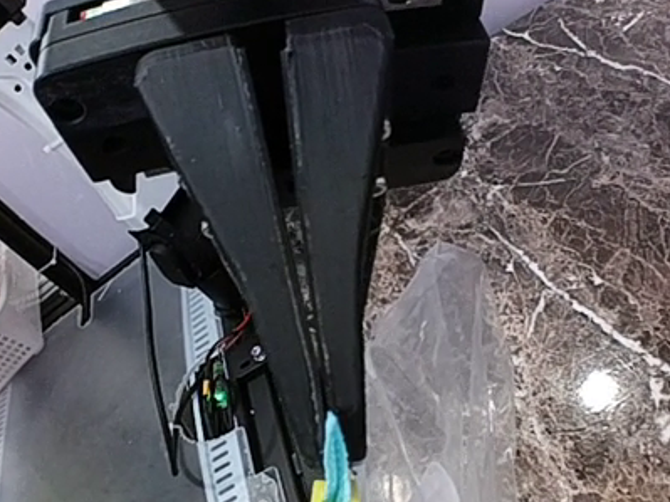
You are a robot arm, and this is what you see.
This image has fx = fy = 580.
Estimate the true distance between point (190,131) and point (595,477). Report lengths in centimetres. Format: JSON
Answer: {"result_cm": 31.4}
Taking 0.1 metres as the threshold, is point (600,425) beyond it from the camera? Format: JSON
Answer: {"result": true}
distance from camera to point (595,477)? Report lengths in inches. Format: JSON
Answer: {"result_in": 11.8}
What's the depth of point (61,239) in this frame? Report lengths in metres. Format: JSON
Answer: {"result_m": 0.708}
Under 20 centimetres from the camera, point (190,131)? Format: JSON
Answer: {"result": true}
